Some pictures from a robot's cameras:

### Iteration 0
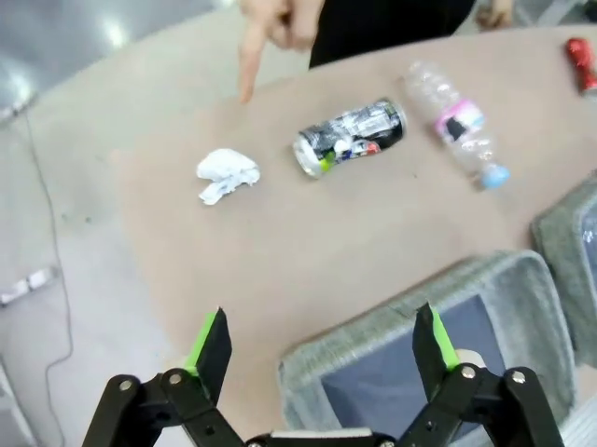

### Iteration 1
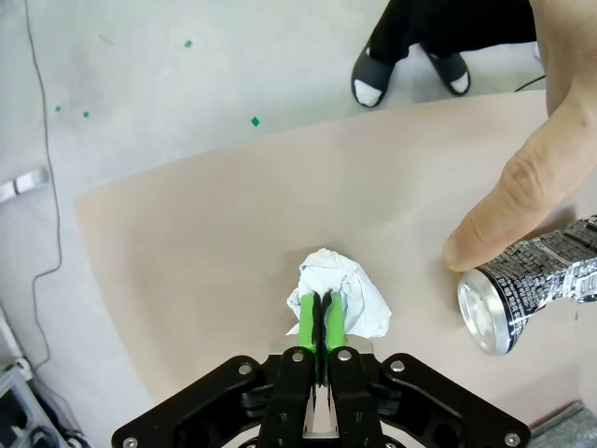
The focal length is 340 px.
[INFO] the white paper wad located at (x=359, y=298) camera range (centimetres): 16.3
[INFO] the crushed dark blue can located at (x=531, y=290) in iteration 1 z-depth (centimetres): 13.7
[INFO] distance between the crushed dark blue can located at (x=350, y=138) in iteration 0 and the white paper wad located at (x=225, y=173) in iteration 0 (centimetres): 13.1
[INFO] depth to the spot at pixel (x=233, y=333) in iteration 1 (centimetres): 18.1
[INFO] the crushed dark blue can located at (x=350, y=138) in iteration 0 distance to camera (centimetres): 33.5
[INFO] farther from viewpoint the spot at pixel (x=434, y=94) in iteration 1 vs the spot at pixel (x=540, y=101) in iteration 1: spot at pixel (x=434, y=94) in iteration 1
